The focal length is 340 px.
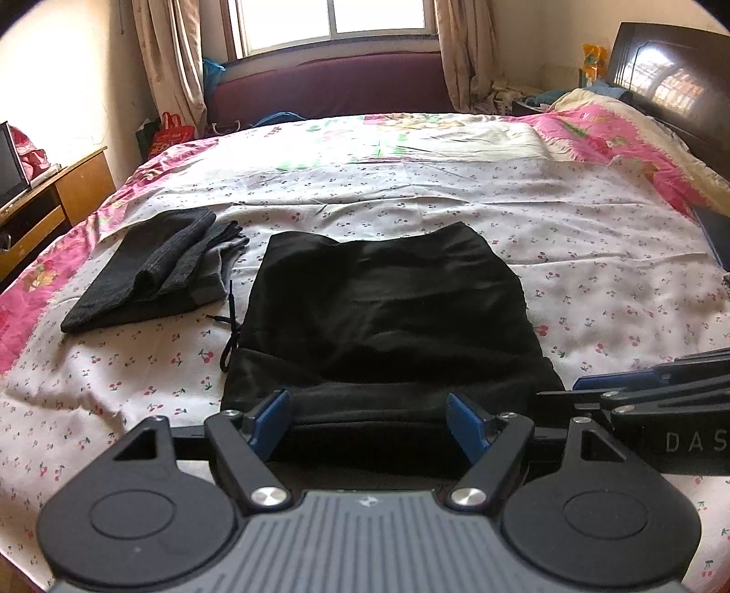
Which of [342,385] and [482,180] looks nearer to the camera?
[342,385]

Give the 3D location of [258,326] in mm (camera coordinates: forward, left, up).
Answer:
(228, 77, -6)

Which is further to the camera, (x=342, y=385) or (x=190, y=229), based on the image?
(x=190, y=229)

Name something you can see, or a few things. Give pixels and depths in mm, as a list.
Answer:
- bed (593, 237): 418 mm

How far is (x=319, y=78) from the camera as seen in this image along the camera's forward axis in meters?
1.76

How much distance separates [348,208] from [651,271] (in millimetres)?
458

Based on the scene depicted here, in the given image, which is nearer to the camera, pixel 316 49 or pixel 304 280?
pixel 304 280

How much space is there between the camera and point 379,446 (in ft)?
0.55

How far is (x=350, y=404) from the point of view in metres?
0.18

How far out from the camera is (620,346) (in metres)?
0.27

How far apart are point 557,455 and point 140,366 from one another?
35.5 centimetres

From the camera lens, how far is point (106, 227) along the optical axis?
0.60 metres

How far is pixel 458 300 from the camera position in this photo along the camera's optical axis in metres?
0.28

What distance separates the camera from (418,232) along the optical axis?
441 millimetres

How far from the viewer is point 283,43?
5.751 feet

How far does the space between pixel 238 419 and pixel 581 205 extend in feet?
2.10

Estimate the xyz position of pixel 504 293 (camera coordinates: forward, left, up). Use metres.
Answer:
(0.289, -0.119, 0.021)

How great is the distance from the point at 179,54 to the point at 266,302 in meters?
2.43
